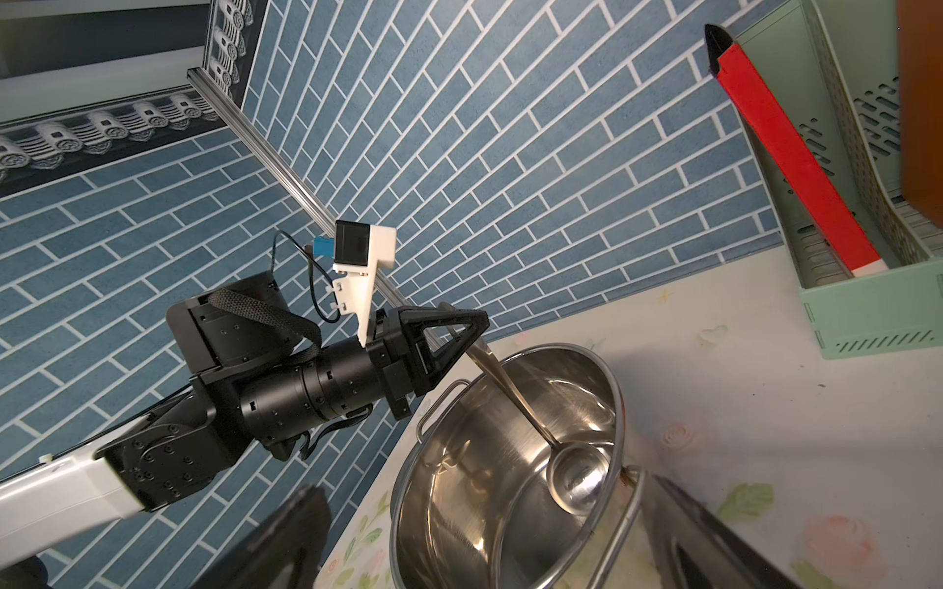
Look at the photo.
By my estimate, the steel pot at pixel <483, 530> is 425 mm from the camera.
Seen from the wrist camera, the steel pot at pixel <483, 530> is offset from the fingertips by 7 mm right.
The up/down move of the end effector in its own frame that lines it up with the steel pot at pixel <483, 530> is 343 mm down.
